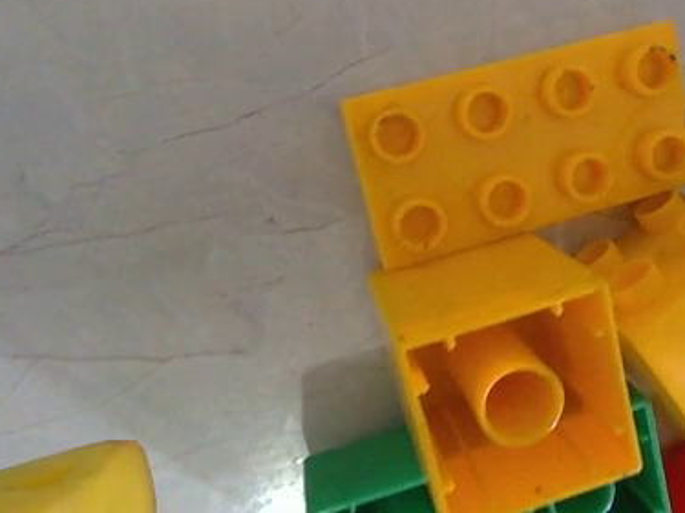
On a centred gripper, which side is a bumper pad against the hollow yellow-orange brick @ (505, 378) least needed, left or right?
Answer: left
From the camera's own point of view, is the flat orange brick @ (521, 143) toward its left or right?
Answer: right
